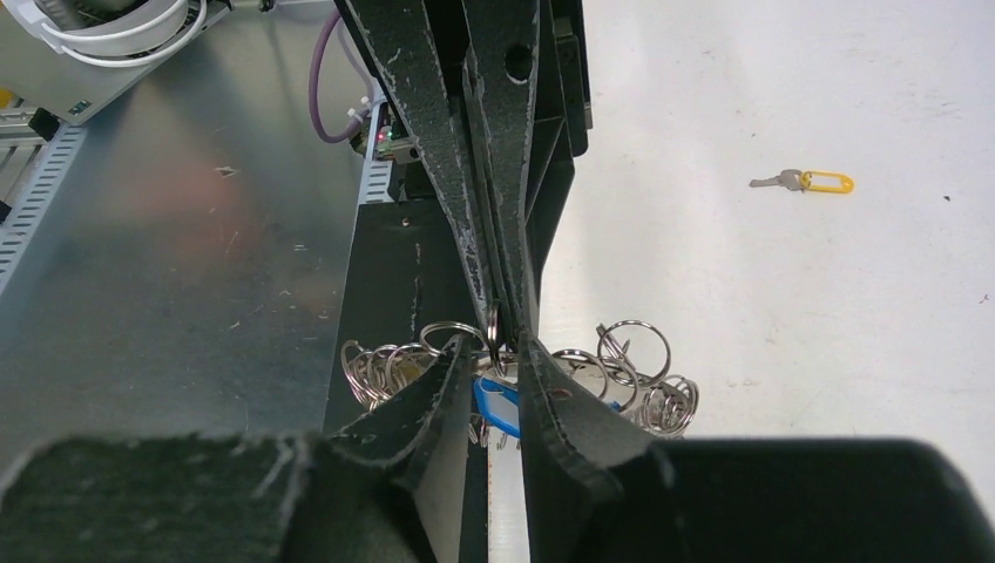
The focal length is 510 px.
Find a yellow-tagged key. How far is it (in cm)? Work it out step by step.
Pixel: (844, 187)
Opposite edges: (800, 180), (853, 184)
Span in the image = sqrt((853 - 800)^2 + (184 - 180)^2) = 53 px
True span: about 5.1 cm
Depth = focal length * true span / span in the image = 510 * 5.1 / 53 = 49.1 cm
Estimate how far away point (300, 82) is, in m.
0.59
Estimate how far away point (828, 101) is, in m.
0.52
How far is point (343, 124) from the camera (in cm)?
55.0
